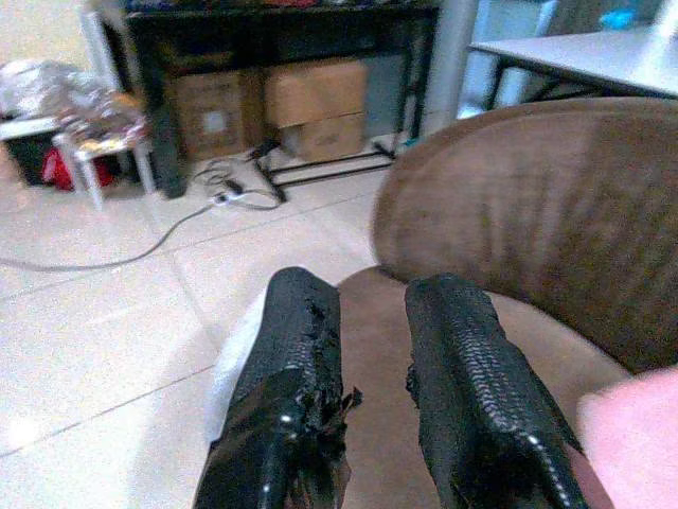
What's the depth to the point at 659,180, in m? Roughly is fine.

The camera is 0.64 m from the point at 659,180.

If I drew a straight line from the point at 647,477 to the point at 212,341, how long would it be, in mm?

The distance is about 1010 mm.

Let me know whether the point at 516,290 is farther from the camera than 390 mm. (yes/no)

Yes.

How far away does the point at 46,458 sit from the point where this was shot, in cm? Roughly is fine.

The point at 46,458 sits about 93 cm away.

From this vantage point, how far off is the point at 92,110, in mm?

Estimated at 1507 mm.

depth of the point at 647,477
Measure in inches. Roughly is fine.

16 in from the camera.

